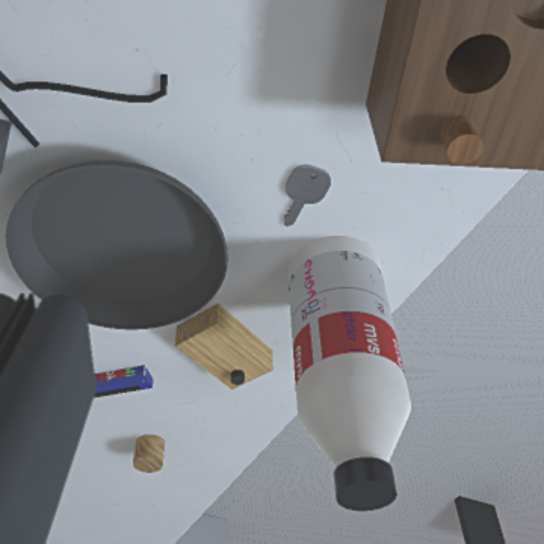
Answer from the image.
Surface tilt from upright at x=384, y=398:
29 deg
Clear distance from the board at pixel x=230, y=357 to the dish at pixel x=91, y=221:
2 centimetres
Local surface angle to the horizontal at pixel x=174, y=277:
0 deg
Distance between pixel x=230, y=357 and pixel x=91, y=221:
14 centimetres
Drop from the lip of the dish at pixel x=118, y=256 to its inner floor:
2 centimetres
